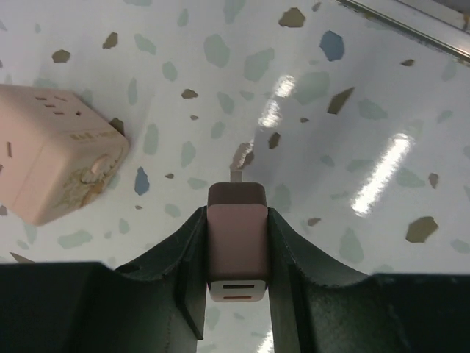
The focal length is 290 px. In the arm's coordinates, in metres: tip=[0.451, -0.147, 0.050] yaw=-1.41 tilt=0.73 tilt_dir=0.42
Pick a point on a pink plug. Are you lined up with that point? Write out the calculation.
Pink plug: at (235, 251)
Spot straight below the gripper: (238, 215)
Gap right in the image ≈ 0.006 m
Gap up in the image ≈ -0.004 m
Image right, in the arm's axes = (cos(yaw), sin(yaw)) = (cos(-1.41), sin(-1.41)) = (0.160, -0.987)
Image up, in the arm's axes = (-sin(yaw), cos(yaw)) = (0.987, 0.160)
Move = gap right * image right + gap up * image up = 0.006 * (0.160, -0.987) + (-0.004) * (0.987, 0.160) = (-0.003, -0.007) m
Goal = tip + move = (0.451, -0.147) + (-0.003, -0.007) = (0.448, -0.154) m
Distance to move = sqrt((-0.003)^2 + (-0.007)^2) = 0.008 m
Lined up (within 0.02 m)? 0.008 < 0.02, so yes
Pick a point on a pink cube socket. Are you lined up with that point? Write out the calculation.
Pink cube socket: at (55, 157)
Spot straight below the gripper: (238, 215)
Gap right in the image ≈ -0.087 m
Gap up in the image ≈ 0.031 m
Image right, in the arm's axes = (cos(yaw), sin(yaw)) = (cos(-1.41), sin(-1.41)) = (0.160, -0.987)
Image up, in the arm's axes = (-sin(yaw), cos(yaw)) = (0.987, 0.160)
Move = gap right * image right + gap up * image up = -0.087 * (0.160, -0.987) + 0.031 * (0.987, 0.160) = (0.017, 0.091) m
Goal = tip + move = (0.451, -0.147) + (0.017, 0.091) = (0.468, -0.056) m
Distance to move = sqrt(0.017^2 + 0.091^2) = 0.093 m
Lined up (within 0.02 m)? 0.093 >= 0.02, so no
